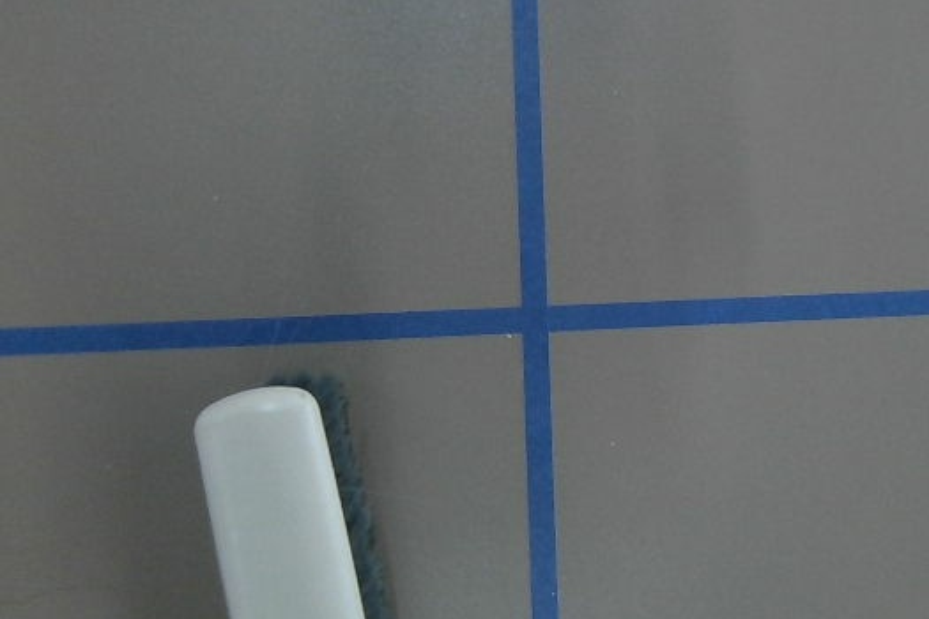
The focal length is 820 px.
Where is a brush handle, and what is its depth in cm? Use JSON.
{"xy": [289, 579], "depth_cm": 24.4}
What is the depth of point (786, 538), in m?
0.311
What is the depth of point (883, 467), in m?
0.316
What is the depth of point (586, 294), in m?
0.308
